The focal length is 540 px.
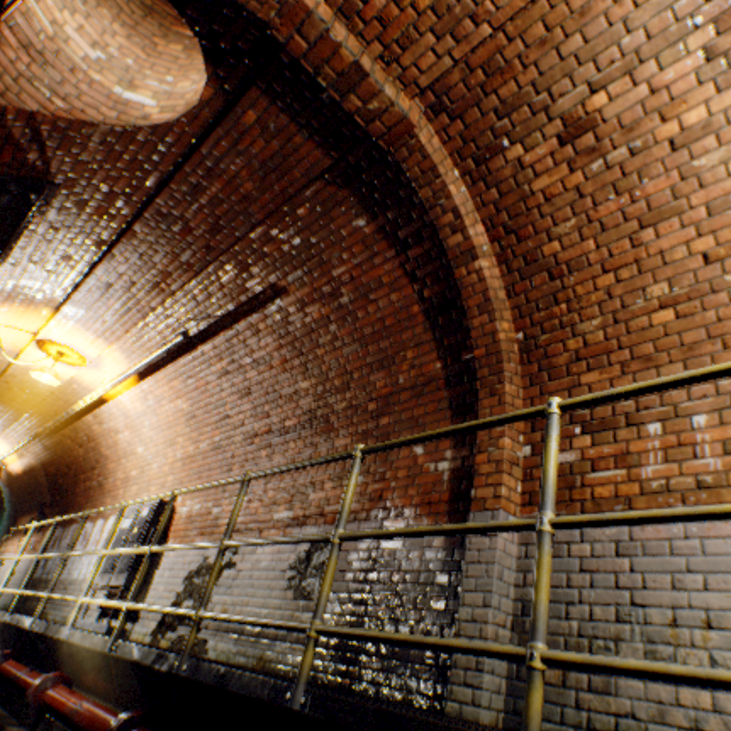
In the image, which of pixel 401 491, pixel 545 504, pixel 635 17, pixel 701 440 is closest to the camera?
pixel 545 504

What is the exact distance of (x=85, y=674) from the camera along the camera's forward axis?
4.71 metres

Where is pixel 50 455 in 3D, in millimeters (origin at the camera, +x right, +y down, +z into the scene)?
(-7578, 2240, 13514)

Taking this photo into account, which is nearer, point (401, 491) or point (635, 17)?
point (635, 17)

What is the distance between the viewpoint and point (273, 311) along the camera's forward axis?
250 inches

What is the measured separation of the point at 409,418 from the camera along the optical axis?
198 inches

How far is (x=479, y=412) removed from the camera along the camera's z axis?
4135mm

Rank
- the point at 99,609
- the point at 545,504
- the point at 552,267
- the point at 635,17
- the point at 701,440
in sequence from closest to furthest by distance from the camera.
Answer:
the point at 545,504 → the point at 701,440 → the point at 635,17 → the point at 552,267 → the point at 99,609

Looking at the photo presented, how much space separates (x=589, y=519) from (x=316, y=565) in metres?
3.70

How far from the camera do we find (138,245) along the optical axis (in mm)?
6225

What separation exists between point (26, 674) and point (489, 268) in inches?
238

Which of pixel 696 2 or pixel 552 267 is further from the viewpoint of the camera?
pixel 552 267

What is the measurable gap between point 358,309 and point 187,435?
432 centimetres

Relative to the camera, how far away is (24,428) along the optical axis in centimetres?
1340

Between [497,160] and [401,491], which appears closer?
[497,160]

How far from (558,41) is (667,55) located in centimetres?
65

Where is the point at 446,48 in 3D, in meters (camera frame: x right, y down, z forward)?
(0.55, -2.05, 3.66)

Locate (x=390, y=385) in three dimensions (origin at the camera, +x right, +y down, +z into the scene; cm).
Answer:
(26, 22, 530)

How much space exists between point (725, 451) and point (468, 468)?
6.05 ft

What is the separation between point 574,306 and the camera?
3936mm

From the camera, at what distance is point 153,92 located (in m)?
5.07

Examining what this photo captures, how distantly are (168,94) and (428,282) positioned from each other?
2813 millimetres

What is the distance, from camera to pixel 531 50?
3.59m
